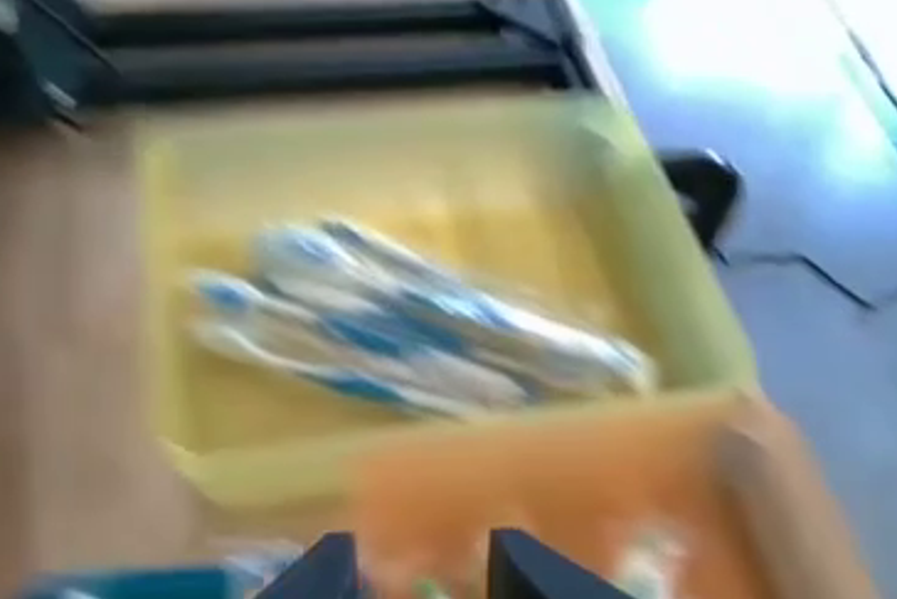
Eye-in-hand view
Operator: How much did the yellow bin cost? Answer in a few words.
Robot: Can't tell from the photo.
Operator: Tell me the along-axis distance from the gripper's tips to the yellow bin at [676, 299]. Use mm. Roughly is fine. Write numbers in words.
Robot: two hundred ninety-two millimetres
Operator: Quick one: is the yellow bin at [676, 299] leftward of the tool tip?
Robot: no
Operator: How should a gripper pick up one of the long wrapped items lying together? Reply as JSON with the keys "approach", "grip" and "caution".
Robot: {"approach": "come down from above with the jaws on either side of one item", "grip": "close gently across its narrow width near the middle", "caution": "the items lie against each other, so lift slowly to avoid dragging the others along"}
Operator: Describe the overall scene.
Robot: A blurry view shows a yellow container holding several long white and blue items that look wrapped in plastic, with an orange container in front of it. They sit on a brownish surface, with dark bars behind and a shiny bluish-grey area with a black object and a thin cable to the right. Two dark gripper tips show at the bottom edge.
